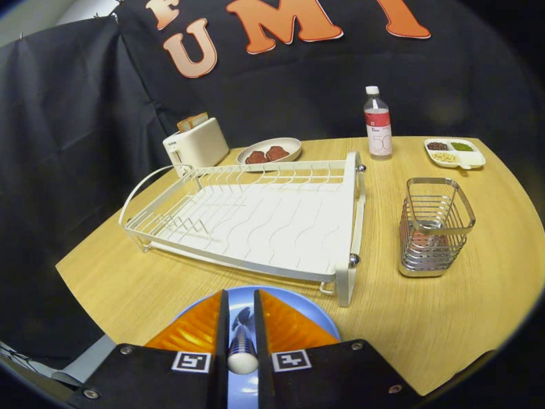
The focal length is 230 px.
Operator: Where along the depth axis is the plastic bottle, counting from the camera? Round it.
Robot: 43 centimetres
Operator: Work out how far the white dish rack at (x=266, y=219) is from the camera's viewpoint. Round it.
Robot: 40 centimetres
Operator: Locate a white toaster and estimate the distance from the camera (centimeters).
Robot: (x=197, y=143), 62 centimetres
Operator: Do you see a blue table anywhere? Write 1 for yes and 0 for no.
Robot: 0
